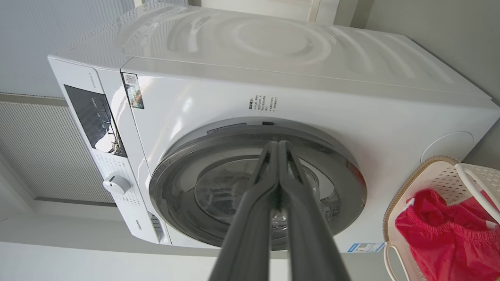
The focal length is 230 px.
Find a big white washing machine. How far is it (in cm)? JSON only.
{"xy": [195, 83], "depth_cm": 39.0}
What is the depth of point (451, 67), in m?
0.596
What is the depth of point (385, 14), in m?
0.950
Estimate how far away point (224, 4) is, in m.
1.241
